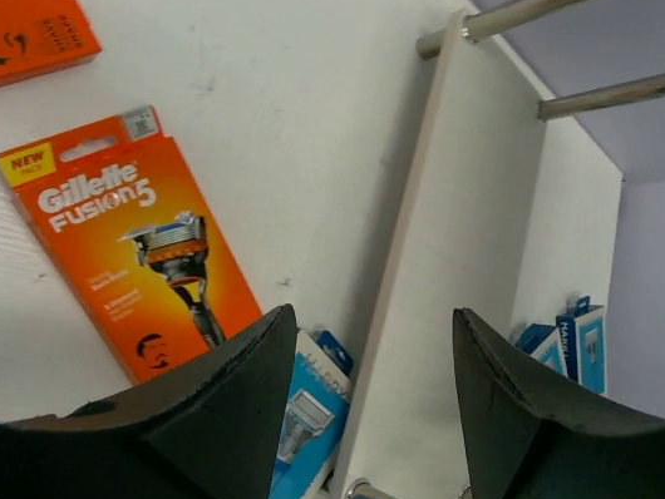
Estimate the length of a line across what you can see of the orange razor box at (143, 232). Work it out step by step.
Physical size ≈ 10.0 cm
Edges: (62, 273), (203, 202)
Apparent size = √((203 - 62)² + (273 - 202)²) = 158 px
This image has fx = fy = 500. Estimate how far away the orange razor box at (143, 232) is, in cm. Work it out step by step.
Depth = focal length × physical size / apparent size = 500 × 10.0 / 158 = 31.6 cm
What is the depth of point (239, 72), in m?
0.399
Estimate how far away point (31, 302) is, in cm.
30.1
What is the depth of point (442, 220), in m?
0.480
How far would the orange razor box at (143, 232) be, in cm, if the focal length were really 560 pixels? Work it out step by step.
Depth = focal length × physical size / apparent size = 560 × 10.0 / 158 = 35.4 cm
